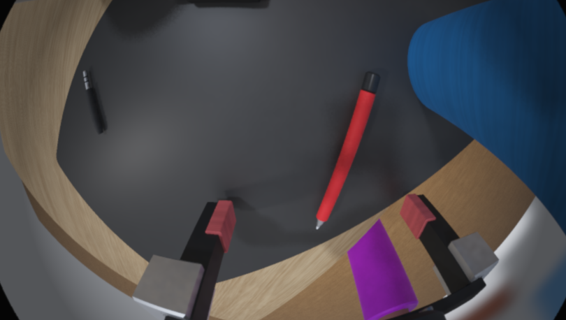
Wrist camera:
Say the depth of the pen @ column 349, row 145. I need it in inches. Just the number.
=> 3.6
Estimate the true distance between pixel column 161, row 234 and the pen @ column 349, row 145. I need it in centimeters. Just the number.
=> 16.0
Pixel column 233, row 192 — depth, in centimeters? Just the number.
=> 11.2
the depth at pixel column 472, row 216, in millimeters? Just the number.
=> 1168
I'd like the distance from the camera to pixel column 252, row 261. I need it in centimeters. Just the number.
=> 14.4
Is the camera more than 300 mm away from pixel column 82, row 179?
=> No
